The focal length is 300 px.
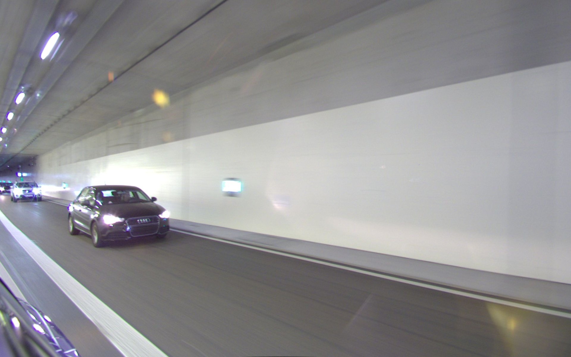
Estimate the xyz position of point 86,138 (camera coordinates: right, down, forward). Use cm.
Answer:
(-1403, -275, 2134)

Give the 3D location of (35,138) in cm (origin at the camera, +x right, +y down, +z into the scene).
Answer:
(-1831, -286, 2216)

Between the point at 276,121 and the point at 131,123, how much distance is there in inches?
418

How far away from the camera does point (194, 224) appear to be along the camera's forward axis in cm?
1055

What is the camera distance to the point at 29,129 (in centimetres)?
1892

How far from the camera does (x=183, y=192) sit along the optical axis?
440 inches

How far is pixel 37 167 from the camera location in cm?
4004

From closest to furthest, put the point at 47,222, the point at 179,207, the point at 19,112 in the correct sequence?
the point at 179,207, the point at 47,222, the point at 19,112

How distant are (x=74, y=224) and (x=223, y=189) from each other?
13.6 feet

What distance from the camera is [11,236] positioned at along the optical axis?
353 inches

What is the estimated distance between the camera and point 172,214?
38.4 ft

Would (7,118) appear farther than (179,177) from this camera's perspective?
Yes

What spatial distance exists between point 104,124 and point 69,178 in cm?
1098

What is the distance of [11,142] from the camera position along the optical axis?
2333cm

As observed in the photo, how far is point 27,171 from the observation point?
159 feet

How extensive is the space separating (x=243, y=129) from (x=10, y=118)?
597 inches

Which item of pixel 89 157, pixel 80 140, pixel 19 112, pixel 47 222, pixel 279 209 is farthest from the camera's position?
pixel 80 140

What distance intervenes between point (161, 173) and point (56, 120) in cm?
848

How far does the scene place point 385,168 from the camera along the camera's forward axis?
581 cm

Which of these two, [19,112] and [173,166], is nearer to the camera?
[173,166]

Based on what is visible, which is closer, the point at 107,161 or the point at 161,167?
the point at 161,167

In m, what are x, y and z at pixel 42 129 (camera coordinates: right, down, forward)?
(-15.19, -2.97, 18.93)

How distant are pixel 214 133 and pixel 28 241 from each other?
5.86 metres
